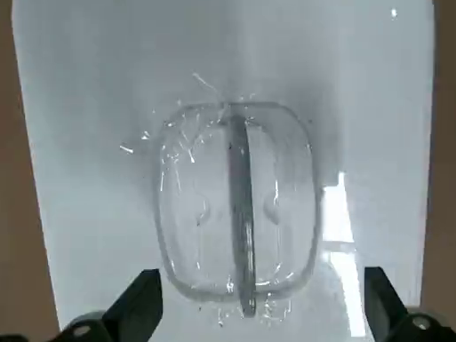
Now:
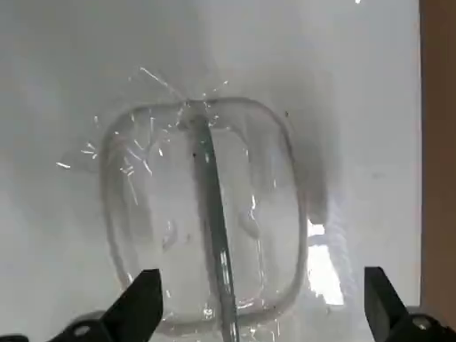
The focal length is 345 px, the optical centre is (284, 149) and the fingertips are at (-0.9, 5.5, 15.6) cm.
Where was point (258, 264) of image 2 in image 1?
[276, 247]
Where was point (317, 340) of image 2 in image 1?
[323, 321]
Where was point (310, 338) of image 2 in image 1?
[317, 319]
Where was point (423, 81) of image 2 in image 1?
[433, 95]
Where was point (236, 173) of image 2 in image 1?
[263, 165]
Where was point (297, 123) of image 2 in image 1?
[318, 128]
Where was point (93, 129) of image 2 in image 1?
[151, 121]
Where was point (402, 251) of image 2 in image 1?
[403, 249]
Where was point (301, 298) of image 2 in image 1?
[312, 282]
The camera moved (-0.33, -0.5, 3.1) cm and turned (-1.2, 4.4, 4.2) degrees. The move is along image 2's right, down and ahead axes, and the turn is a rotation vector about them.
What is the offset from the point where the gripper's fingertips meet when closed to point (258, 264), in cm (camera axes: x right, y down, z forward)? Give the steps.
Match in image 1: (276, 247)
Lens distortion: small
With the camera's turn undone = (276, 247) rotated by (1.2, -4.4, -4.2) degrees = (256, 241)
Disparity in y = 241 - 264 = -23 px
Pixels from centre = 241 - 149 = 92 px
Depth = (focal length * move down - pixels from centre * move ahead) / disparity = (345 * (-0.5) - 92 * 3.1) / (-23) = (-172.5 - 285.2) / (-23) = -457.7 / (-23) = 19.9 cm
Right of the camera = (x - centre x) * depth / focal length = (258 - 284) * 19.9 / 345 = -1.5 cm
Down from the camera = (y - centre y) * depth / focal length = (264 - 149) * 19.9 / 345 = 6.6 cm
From the fingertips = (right, down, depth) - fingertips = (-1.5, 6.6, 19.9) - (-0.9, 5.5, 15.6) = (-0.6, 1.1, 4.3) cm
Between the fingers? no
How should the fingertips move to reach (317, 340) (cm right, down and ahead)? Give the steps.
Match in image 1: (323, 321)
Lens distortion: small
With the camera's turn undone = (323, 321) rotated by (1.2, -4.4, -4.2) degrees = (308, 309)
Disparity in y = 309 - 340 = -31 px
Pixels from centre = 309 - 149 = 160 px
Depth = (focal length * move down - pixels from centre * move ahead) / disparity = (345 * (-0.5) - 160 * 3.1) / (-31) = (-172.5 - 496) / (-31) = -668.5 / (-31) = 21.6 cm
Right of the camera = (x - centre x) * depth / focal length = (317 - 284) * 21.6 / 345 = 2.1 cm
Down from the camera = (y - centre y) * depth / focal length = (340 - 149) * 21.6 / 345 = 12.0 cm
From the fingertips = (right, down, depth) - fingertips = (2.1, 12.0, 21.6) - (-0.9, 5.5, 15.6) = (3.0, 6.5, 6.0) cm
Between the fingers? no
